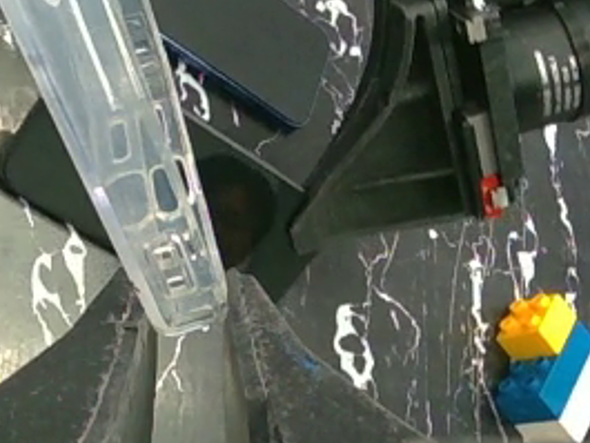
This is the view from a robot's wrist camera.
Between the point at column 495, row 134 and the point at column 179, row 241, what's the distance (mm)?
276 millimetres
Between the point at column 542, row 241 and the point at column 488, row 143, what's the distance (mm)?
226 millimetres
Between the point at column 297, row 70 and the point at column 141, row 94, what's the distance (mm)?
395 millimetres
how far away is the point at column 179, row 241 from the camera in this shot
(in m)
0.115 metres
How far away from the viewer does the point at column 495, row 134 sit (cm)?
37.1 centimetres
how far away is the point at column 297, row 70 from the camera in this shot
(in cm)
48.6 centimetres
